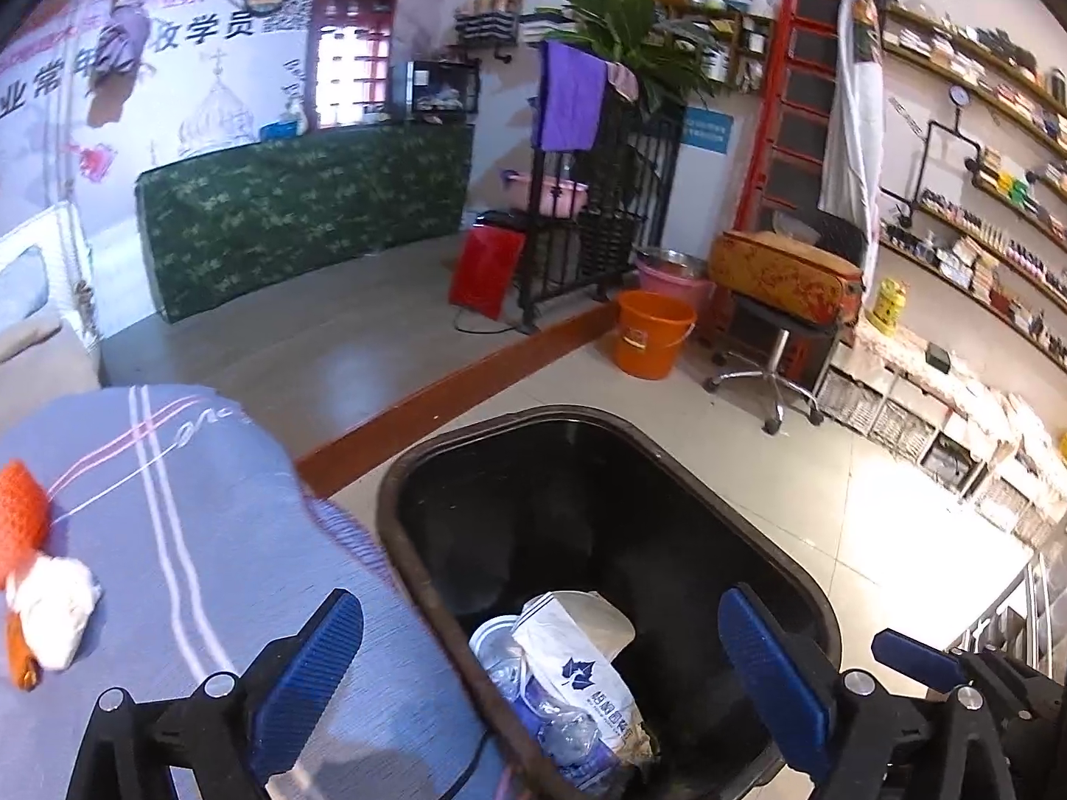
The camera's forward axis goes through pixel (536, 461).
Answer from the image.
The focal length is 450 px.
Relative to the camera, where is the blue leaf logo? Axes are x right, y down, z forward; units are centimetres. (3.4, 18.7, 41.0)
